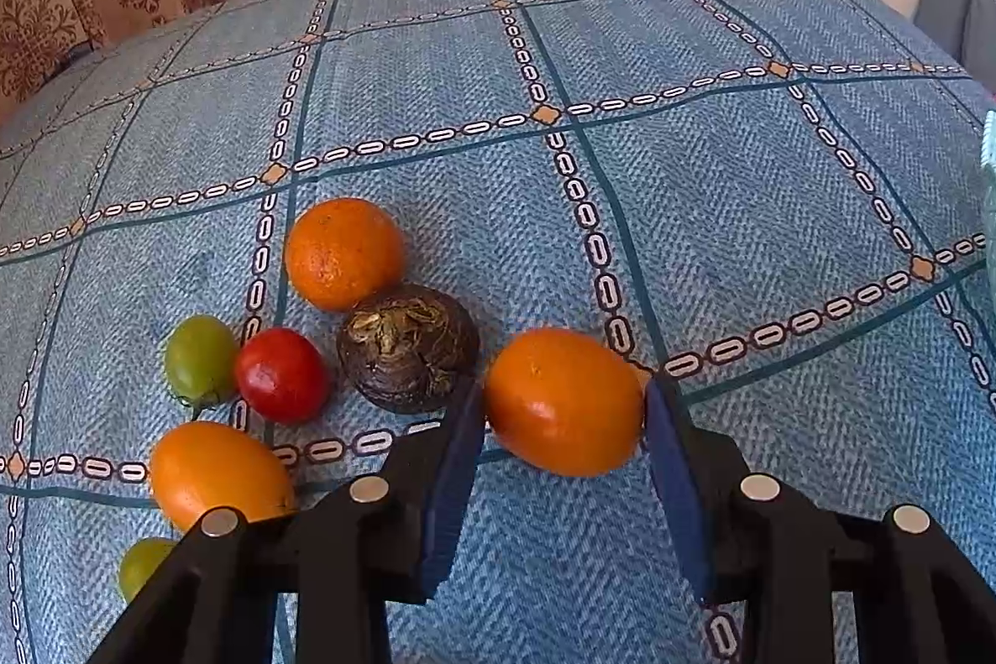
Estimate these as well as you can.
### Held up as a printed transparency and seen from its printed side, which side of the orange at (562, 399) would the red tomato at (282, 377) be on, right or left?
left

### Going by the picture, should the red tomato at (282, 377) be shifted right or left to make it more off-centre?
left

